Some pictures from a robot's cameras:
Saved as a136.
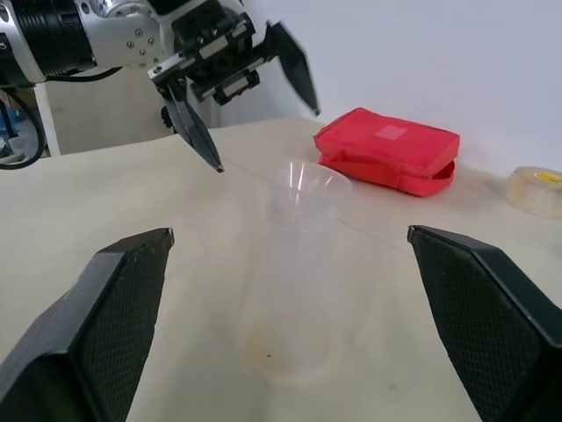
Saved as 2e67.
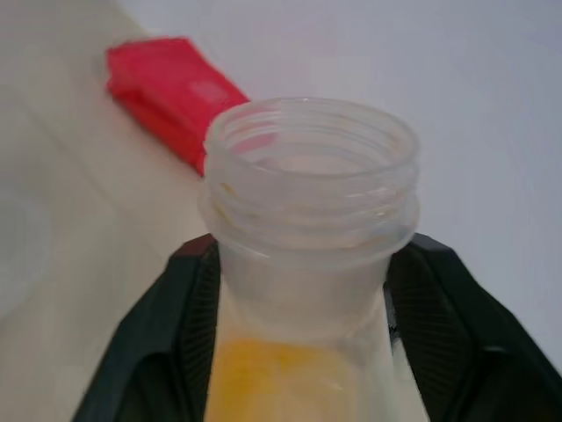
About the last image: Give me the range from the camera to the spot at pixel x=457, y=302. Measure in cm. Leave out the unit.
6.3

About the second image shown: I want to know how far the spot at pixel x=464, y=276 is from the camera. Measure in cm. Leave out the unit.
6.7

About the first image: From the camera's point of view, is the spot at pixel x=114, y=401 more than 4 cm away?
yes

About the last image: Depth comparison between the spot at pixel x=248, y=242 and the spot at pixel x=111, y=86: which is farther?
spot at pixel x=111, y=86

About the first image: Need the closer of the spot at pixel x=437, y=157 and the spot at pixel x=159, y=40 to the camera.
spot at pixel x=159, y=40

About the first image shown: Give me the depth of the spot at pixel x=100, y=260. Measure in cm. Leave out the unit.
7.4

